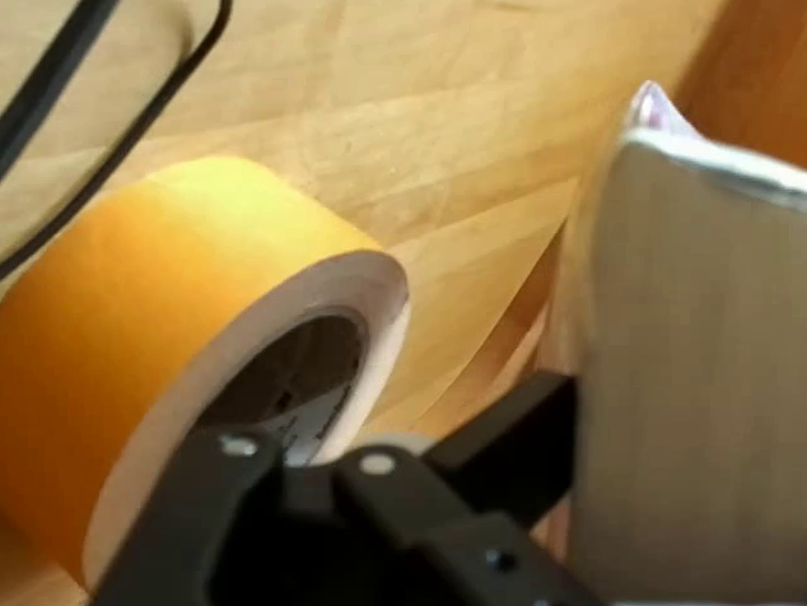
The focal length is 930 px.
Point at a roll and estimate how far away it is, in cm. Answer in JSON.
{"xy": [210, 308], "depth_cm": 21.1}
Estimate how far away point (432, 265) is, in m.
0.41
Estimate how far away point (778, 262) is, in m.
0.12
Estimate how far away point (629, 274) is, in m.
0.13
